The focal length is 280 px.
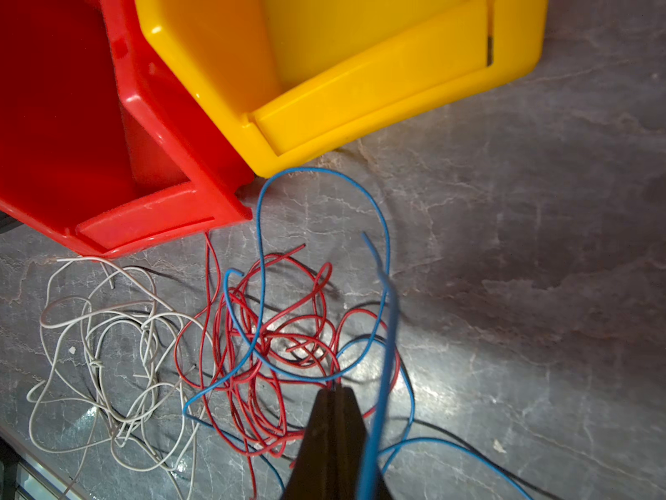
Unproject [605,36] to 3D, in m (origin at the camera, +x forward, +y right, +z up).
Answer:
(0.113, 0.111, 0.081)

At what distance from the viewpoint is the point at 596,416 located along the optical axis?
123 millimetres

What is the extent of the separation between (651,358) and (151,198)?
23.3 cm

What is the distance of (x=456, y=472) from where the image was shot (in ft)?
0.47

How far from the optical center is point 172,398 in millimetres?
207

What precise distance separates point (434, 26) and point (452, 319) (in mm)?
115

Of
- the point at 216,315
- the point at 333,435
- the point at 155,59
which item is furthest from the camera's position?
the point at 216,315

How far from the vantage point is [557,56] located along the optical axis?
11.8cm

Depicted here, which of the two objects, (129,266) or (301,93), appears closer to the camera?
(301,93)

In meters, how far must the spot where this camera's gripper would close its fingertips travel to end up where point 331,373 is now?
0.07

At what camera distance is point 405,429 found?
0.496 ft

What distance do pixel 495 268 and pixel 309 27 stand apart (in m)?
0.15

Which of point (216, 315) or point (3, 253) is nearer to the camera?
point (216, 315)

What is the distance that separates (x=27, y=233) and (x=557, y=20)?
1.349 ft

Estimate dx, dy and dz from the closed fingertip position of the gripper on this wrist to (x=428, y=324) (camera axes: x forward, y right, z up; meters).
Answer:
(0.048, 0.048, 0.014)

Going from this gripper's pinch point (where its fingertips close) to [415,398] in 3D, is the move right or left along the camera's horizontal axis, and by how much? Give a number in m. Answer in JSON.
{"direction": "right", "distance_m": 0.043}

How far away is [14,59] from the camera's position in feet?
0.49

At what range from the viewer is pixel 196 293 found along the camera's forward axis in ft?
0.64

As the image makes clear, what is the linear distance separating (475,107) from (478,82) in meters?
0.03

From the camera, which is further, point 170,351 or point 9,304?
point 9,304

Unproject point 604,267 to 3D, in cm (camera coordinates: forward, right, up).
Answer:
(11.8, 11.4, -0.7)

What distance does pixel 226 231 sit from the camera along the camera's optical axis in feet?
0.60

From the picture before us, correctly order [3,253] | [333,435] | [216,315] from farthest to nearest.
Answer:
[3,253], [216,315], [333,435]

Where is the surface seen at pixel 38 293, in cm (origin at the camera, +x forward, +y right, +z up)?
(25.7, -27.2, -3.7)

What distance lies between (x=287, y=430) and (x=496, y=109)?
19.8 centimetres

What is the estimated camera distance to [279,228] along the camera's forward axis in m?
0.17

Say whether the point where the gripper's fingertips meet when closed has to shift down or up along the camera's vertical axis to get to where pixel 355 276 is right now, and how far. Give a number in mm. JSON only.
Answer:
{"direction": "up", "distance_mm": 35}
